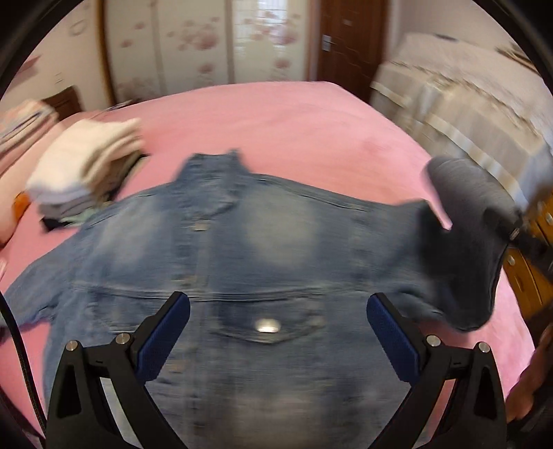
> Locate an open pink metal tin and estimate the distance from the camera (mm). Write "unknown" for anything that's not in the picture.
unknown
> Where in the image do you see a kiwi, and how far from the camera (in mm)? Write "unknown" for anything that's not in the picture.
unknown
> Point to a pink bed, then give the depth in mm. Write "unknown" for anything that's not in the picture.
<294, 117>, 623 millimetres
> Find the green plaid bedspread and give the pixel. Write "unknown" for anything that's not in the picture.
unknown
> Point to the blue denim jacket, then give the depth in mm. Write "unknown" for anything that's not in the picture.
<249, 263>, 274 millimetres
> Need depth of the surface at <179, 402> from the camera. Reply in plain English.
152 millimetres, roughly.
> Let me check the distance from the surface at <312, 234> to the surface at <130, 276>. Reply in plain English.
I'd say 273 millimetres.
